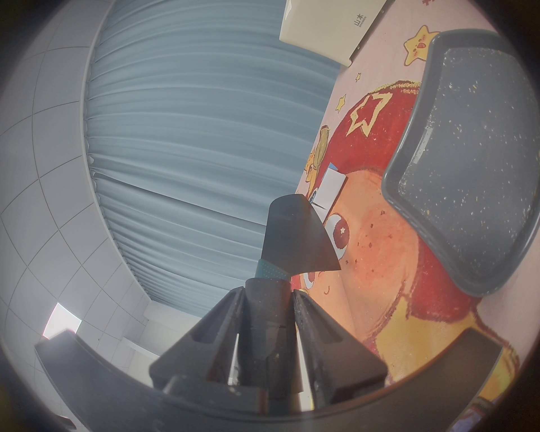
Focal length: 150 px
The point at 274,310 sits 2.7 in from the camera.
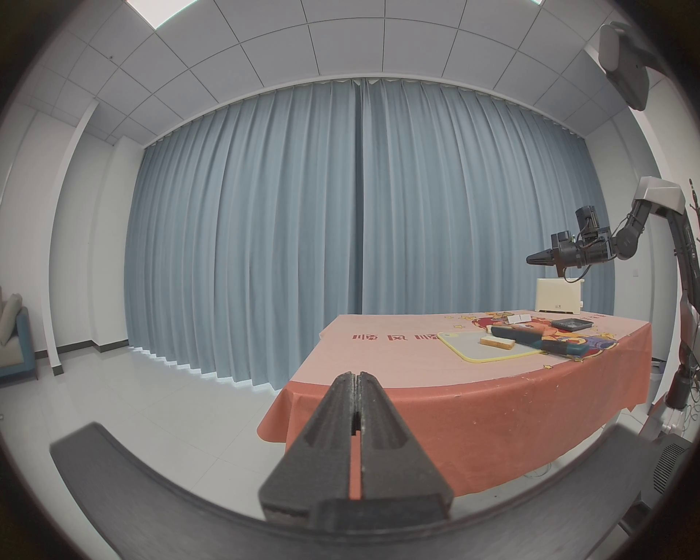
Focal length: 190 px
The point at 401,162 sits 50.1 in from the camera.
